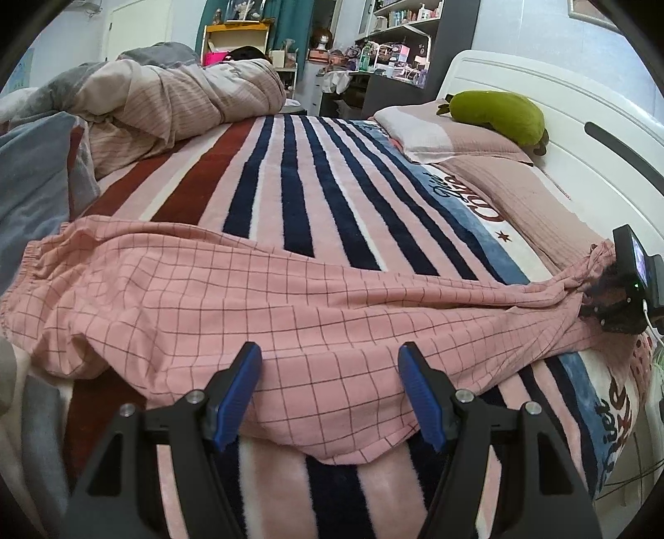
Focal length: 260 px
Prompt: Please report the distance between the lens and the surface at (x=415, y=243). I need it in mm. Don't use digits.
Response: three hundred seventeen millimetres

Prompt: Now find how far the surface at (x=412, y=465) is from the surface at (x=386, y=364). I need it in mm. Don't use digits.
Response: seventy-three millimetres

Prompt: What's the camera's distance to the surface at (x=459, y=438), in mm? Don't use digits.
Response: fifty-six millimetres

Prompt: I want to know how far the surface at (x=328, y=268) is from the camera. I need it in mm. Don't use digits.
Response: two hundred seventeen millimetres

Prompt: Straight-line distance, the surface at (x=459, y=438) to the surface at (x=415, y=243), in mm? Don't use digits.
Response: two hundred eighty-seven millimetres

Prompt: Work out whether the surface at (x=496, y=422) or the surface at (x=412, y=465) is the more distant one.
Response: the surface at (x=412, y=465)

Prompt: Work out how far the surface at (x=386, y=364) is from the camera's viewpoint. I need it in mm. Don't use digits.
Response: one hundred thirty-eight millimetres

Prompt: depth of the surface at (x=128, y=275)
I need it in mm. Don't use digits.
Response: one hundred fifty millimetres

